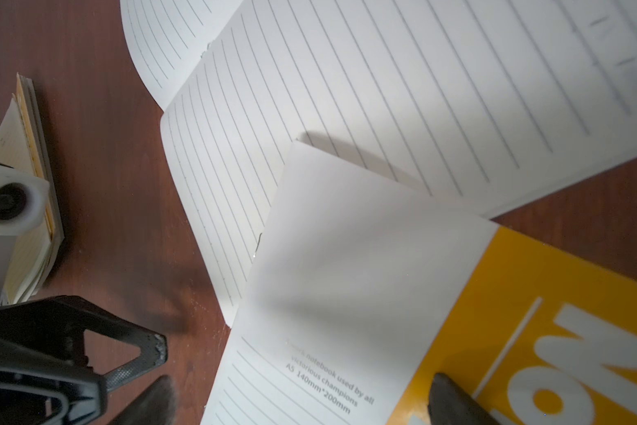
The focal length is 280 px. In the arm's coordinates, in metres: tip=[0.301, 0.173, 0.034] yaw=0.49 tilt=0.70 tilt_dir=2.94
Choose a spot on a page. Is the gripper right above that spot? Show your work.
Page: pixel (174, 25)
Where the gripper would land: (340, 362)
Offset right in the image: about -0.104 m
Offset up in the image: about 0.162 m
Image right, in the arm's axes = (cos(yaw), sin(yaw)) = (cos(0.49), sin(0.49)) = (0.882, 0.471)
Image up, in the arm's axes = (-sin(yaw), cos(yaw)) = (-0.471, 0.882)
Move = offset right * image right + offset up * image up = -0.104 * (0.882, 0.471) + 0.162 * (-0.471, 0.882) = (-0.168, 0.094) m
Goal = tip + move = (0.301, 0.173) + (-0.168, 0.094) = (0.133, 0.267) m
Distance to move = sqrt((-0.168)^2 + 0.094^2) = 0.193 m
Lined up (within 0.02 m)? 0.193 >= 0.02, so no
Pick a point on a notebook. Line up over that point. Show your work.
Notebook: pixel (482, 96)
Where the gripper would land: (340, 362)
Offset right in the image: about 0.048 m
Offset up in the image: about 0.091 m
Image right, in the arm's axes = (cos(yaw), sin(yaw)) = (cos(0.49), sin(0.49)) = (0.882, 0.471)
Image up, in the arm's axes = (-sin(yaw), cos(yaw)) = (-0.471, 0.882)
Move = offset right * image right + offset up * image up = 0.048 * (0.882, 0.471) + 0.091 * (-0.471, 0.882) = (-0.001, 0.103) m
Goal = tip + move = (0.301, 0.173) + (-0.001, 0.103) = (0.300, 0.276) m
Distance to move = sqrt((-0.001)^2 + 0.103^2) = 0.103 m
Lined up before moving (within 0.02 m)? 0.103 >= 0.02, so no
